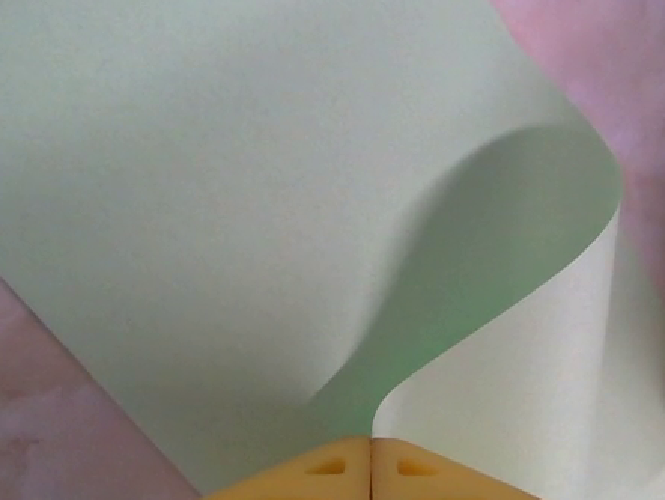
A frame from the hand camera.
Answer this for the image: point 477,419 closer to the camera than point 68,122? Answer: No
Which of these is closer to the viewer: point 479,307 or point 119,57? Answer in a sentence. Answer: Of point 479,307 and point 119,57, the shallower in depth is point 119,57.
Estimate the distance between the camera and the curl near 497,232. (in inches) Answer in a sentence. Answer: The curl near 497,232 is at a depth of 4.5 inches.
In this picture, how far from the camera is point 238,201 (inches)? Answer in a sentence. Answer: The z-distance from the camera to point 238,201 is 3.9 inches.
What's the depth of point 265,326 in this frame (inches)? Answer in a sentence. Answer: Along the camera's viewing axis, point 265,326 is 3.9 inches out.
